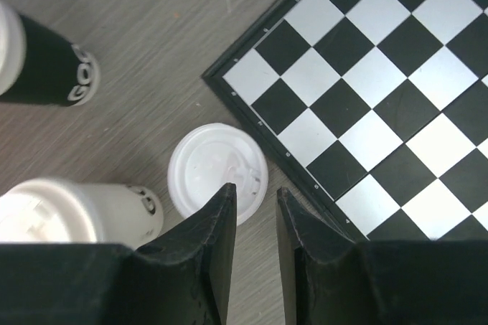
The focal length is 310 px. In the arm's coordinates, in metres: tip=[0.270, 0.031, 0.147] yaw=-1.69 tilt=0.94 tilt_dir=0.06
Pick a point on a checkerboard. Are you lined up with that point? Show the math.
Checkerboard: at (397, 77)
Spot straight below the gripper: (290, 183)
Error right in the picture ≈ 0.086 m
Error up in the picture ≈ 0.084 m
Picture right, in the arm's axes = (cos(yaw), sin(yaw)) = (cos(-1.69), sin(-1.69)) = (-0.119, -0.993)
Picture up, in the arm's axes = (-sin(yaw), cos(yaw)) = (0.993, -0.119)
Move = error right × picture right + error up × picture up = 0.086 × (-0.119, -0.993) + 0.084 × (0.993, -0.119) = (0.073, -0.095) m
Goal = tip + move = (0.270, 0.031) + (0.073, -0.095) = (0.343, -0.064) m
Distance to move = √(0.073² + (-0.095)²) = 0.120 m
Lined up (within 0.02 m)? 0.120 ≥ 0.02, so no
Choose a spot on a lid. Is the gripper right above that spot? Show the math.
Lid: at (217, 158)
Spot straight below the gripper: (290, 183)
Error right in the picture ≈ -0.068 m
Error up in the picture ≈ 0.023 m
Picture right, in the arm's axes = (cos(yaw), sin(yaw)) = (cos(-1.69), sin(-1.69)) = (-0.119, -0.993)
Picture up, in the arm's axes = (-sin(yaw), cos(yaw)) = (0.993, -0.119)
Move = error right × picture right + error up × picture up = -0.068 × (-0.119, -0.993) + 0.023 × (0.993, -0.119) = (0.031, 0.065) m
Goal = tip + move = (0.270, 0.031) + (0.031, 0.065) = (0.301, 0.096) m
Distance to move = √(0.031² + 0.065²) = 0.072 m
Lined up (within 0.02 m)? 0.072 ≥ 0.02, so no
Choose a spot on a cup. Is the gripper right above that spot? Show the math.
Cup: at (53, 209)
Spot straight below the gripper: (290, 183)
Error right in the picture ≈ -0.133 m
Error up in the picture ≈ -0.013 m
Picture right, in the arm's axes = (cos(yaw), sin(yaw)) = (cos(-1.69), sin(-1.69)) = (-0.119, -0.993)
Picture up, in the arm's axes = (-sin(yaw), cos(yaw)) = (0.993, -0.119)
Move = error right × picture right + error up × picture up = -0.133 × (-0.119, -0.993) + (-0.013) × (0.993, -0.119) = (0.003, 0.134) m
Goal = tip + move = (0.270, 0.031) + (0.003, 0.134) = (0.273, 0.165) m
Distance to move = √(0.003² + 0.134²) = 0.134 m
Lined up (within 0.02 m)? 0.134 ≥ 0.02, so no
